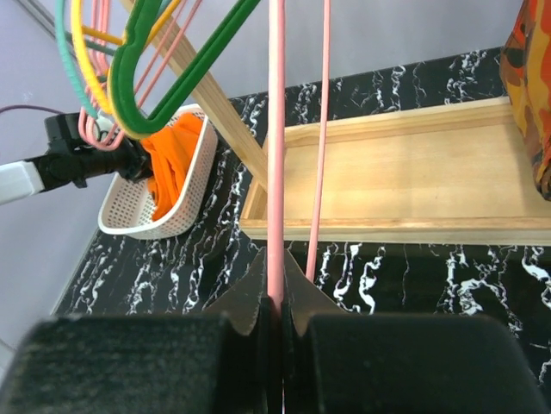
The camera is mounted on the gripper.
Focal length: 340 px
| depth reading for the surface at <9, 323> | 77.5 cm. |
| camera depth of the surface at <507, 295> | 43.6 cm. |
| the surface at <448, 116> / the surface at <49, 125> distance | 69.1 cm. |
| the surface at <76, 98> z-depth | 90.8 cm. |
| the surface at <448, 116> camera range | 57.2 cm. |
| farthest of the surface at <49, 125> and the surface at <486, 284> | The surface at <49, 125>. |
